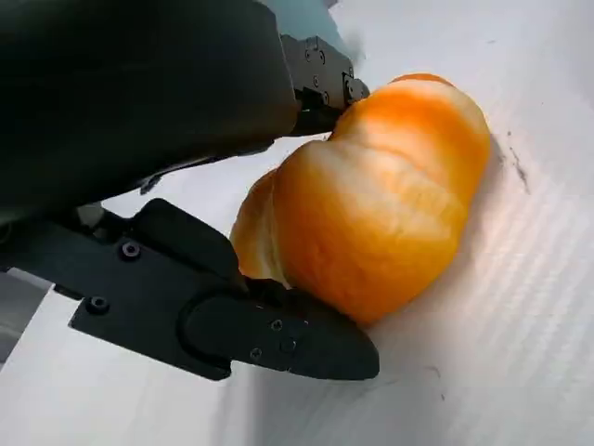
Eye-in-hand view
- Can you tell how much farther the camera is from the point at (471, 165) than from the point at (139, 316)?
- 1.3 inches, approximately.
- So how far away from us is the roll located at (371, 214) in this picture?
- The roll located at (371, 214) sits about 3.8 inches away.
- Can you tell how far the point at (507, 72) is from the camera?
- The depth is 5.9 inches.
- Tell me how far into the scene the point at (510, 393) sits, measured from the camera.
- 3.4 inches, roughly.
- what is distance of the point at (534, 377) to the camera
- Roughly 3.3 inches.
- In terms of distance from the camera, does the point at (551, 72) exceed the point at (362, 68)?
- nope
- Report the point-to-point distance between the roll located at (371, 214) and the point at (362, 68).
- My estimate is 7.1 inches.
